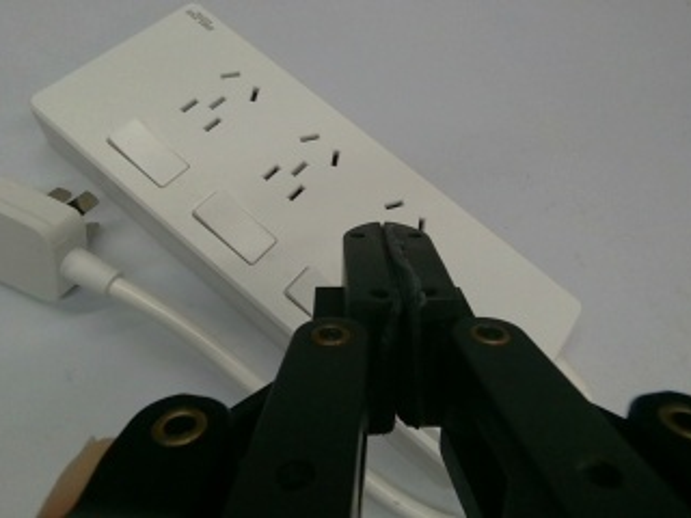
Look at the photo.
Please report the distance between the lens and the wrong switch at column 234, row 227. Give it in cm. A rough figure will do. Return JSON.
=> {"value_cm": 17}
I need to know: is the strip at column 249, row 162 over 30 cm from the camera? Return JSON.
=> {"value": false}
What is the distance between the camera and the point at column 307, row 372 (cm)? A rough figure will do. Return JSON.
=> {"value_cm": 7}
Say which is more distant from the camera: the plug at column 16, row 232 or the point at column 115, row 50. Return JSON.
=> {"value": "point at column 115, row 50"}
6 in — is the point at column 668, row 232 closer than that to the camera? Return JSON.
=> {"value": false}
